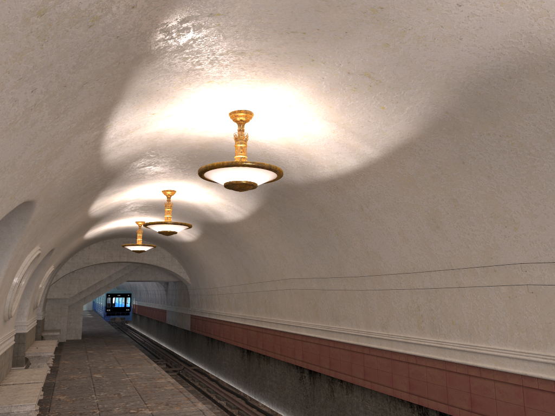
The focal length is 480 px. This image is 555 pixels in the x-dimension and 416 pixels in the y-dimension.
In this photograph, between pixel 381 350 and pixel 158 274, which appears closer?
pixel 381 350

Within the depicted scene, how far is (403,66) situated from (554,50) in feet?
3.97

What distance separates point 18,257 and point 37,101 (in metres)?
4.35

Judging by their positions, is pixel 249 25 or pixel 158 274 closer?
pixel 249 25

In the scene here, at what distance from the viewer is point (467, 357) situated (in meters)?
6.01

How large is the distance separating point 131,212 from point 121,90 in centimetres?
905

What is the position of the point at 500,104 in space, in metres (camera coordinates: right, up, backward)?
(1.98, 0.92, -4.27)

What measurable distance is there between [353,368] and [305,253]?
236cm

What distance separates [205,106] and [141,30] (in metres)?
2.32

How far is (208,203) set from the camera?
10867mm

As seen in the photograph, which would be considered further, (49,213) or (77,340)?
(77,340)

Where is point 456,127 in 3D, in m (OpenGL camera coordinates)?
(1.79, 0.81, -4.79)

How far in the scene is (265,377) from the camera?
12.4 metres

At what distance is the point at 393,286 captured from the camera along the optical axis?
7337mm

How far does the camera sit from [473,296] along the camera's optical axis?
19.4 feet

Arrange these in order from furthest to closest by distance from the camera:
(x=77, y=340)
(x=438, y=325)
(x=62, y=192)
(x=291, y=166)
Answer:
(x=77, y=340) → (x=291, y=166) → (x=438, y=325) → (x=62, y=192)

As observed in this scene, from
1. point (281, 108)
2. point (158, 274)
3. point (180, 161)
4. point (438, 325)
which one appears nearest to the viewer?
point (281, 108)

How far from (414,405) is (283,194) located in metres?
3.93

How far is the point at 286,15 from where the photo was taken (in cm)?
369

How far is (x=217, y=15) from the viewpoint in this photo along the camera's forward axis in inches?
135

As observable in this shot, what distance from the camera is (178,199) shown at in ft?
36.3

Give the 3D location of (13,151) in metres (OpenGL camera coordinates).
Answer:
(-1.82, 0.39, -3.33)

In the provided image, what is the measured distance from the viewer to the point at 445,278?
6.28 meters
